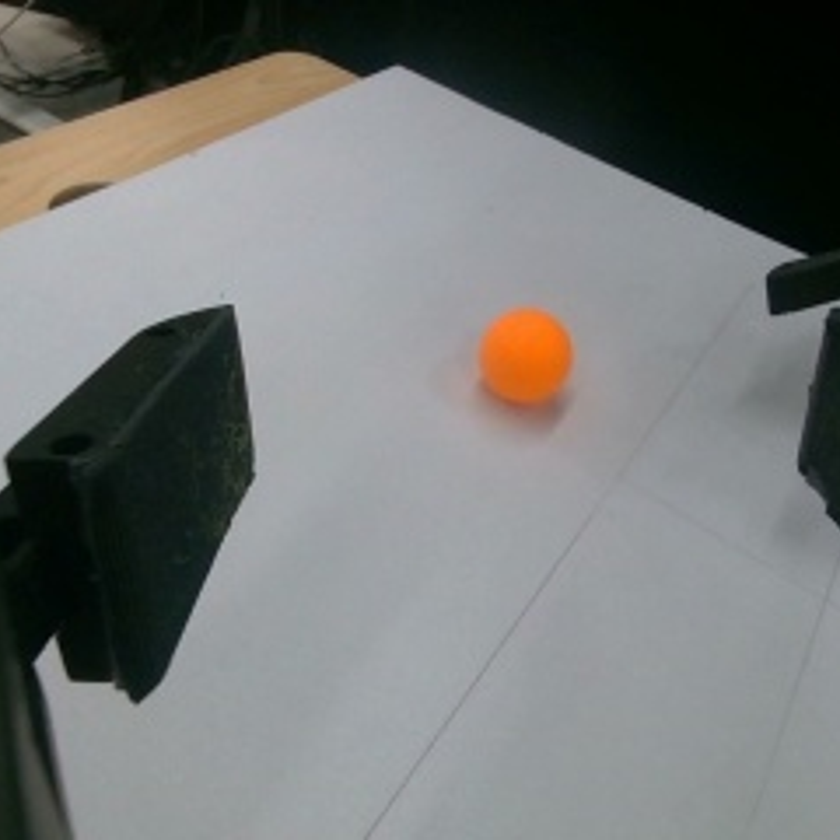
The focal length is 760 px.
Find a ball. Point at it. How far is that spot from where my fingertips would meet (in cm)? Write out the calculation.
Where the fingertips would meet: at (512, 387), depth: about 10.8 cm
Ball: at (526, 355), depth: about 31.1 cm
Forward = object depth - fingertip depth = 31.1 - 10.8 = 20.3 cm
Right of the fingertips: about 1.5 cm
Down from the fingertips: about -2.2 cm
Total distance = sqrt(forward^2 + right^2 + down^2) = sqrt(20.3^2 + 1.5^2 + (-2.2)^2) = 20.5 cm
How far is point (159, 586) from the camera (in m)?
0.08
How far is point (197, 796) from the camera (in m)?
0.21
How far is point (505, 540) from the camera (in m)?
0.28
